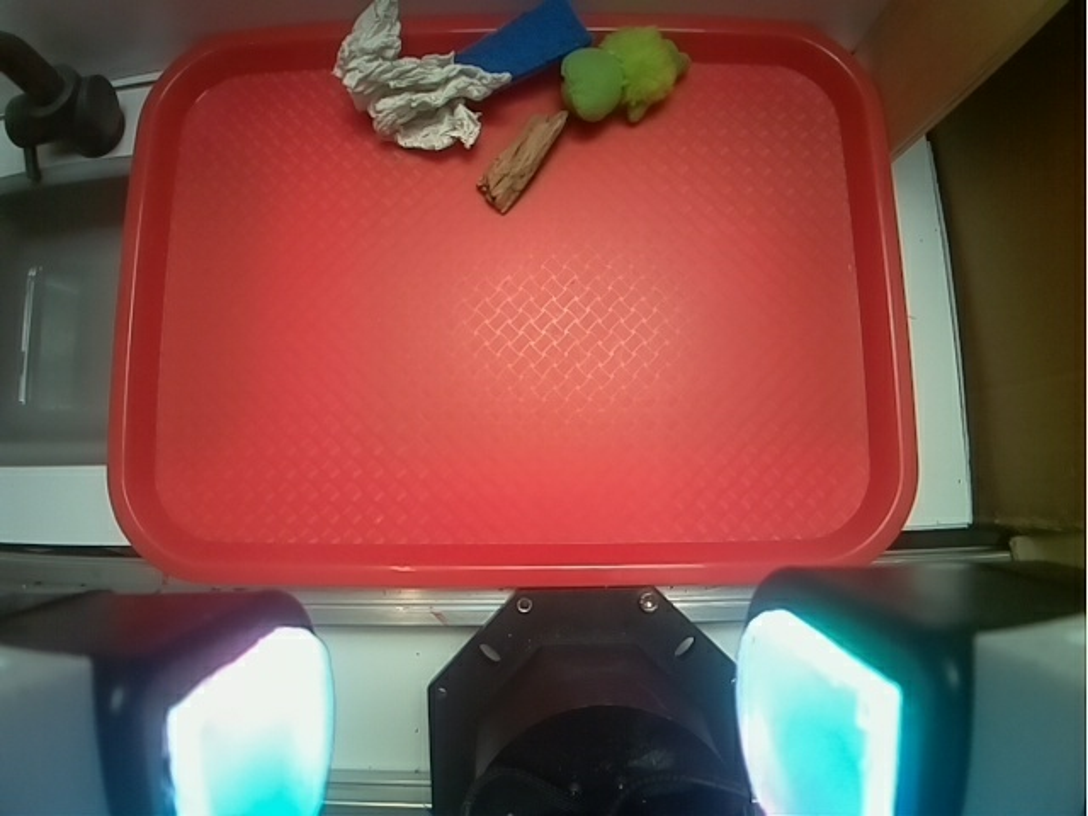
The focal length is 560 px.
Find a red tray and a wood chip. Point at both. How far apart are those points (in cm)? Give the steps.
Red tray: pixel (509, 376), depth ≈ 29.2 cm
Wood chip: pixel (522, 160), depth ≈ 28.9 cm
Difference across the image ≈ 11.3 cm
Depth difference = 29.2 - 28.9 = 0.3 cm
Distance = √(difference across the image² + depth difference²) = √(11.3² + 0.3²) = 11.3 cm
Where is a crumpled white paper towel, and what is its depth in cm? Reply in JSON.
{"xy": [408, 84], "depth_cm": 28.4}
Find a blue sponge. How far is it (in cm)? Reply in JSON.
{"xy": [526, 36], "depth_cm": 28.7}
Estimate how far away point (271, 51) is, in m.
0.30
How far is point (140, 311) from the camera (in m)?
0.29
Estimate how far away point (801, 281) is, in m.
0.29
